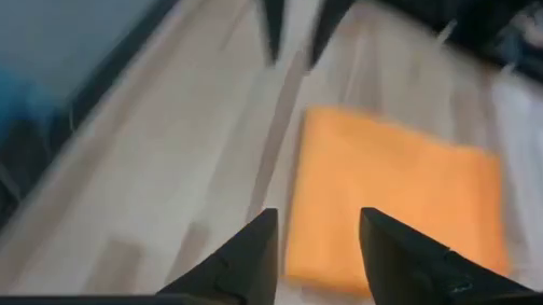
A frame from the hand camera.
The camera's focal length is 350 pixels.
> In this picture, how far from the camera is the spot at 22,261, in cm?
20.3
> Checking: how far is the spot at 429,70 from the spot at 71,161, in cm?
39.6
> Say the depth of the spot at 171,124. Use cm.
28.1
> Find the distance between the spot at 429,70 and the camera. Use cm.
42.8
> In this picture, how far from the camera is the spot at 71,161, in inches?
9.6
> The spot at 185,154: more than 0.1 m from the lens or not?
yes
